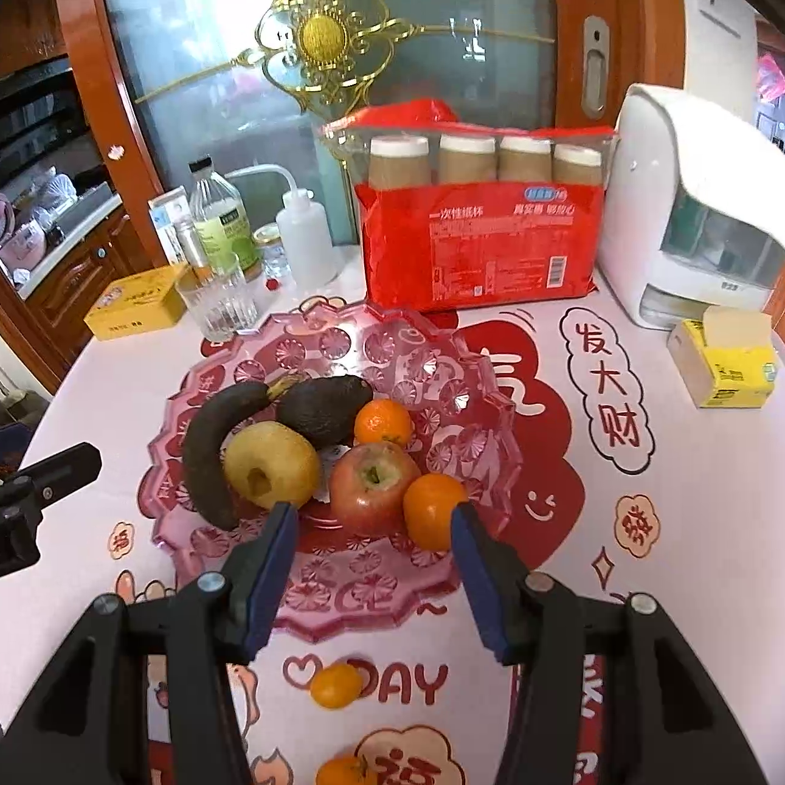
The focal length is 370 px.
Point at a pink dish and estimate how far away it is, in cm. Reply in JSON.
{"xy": [349, 583], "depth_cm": 21.5}
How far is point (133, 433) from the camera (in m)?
0.36
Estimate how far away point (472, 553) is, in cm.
9.3
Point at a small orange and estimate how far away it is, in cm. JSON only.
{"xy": [431, 498], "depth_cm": 19.8}
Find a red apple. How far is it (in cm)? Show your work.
Pixel: (370, 478)
Endpoints: (356, 532), (386, 441)
Size in pixels = sqrt((386 - 356)**2 + (532 - 441)**2) = 96 px
Actual size ~ 6.3 cm
Distance from the camera = focal length * actual size / size in pixels = 370 * 6.3 / 96 = 24.3 cm
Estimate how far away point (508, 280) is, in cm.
37.1
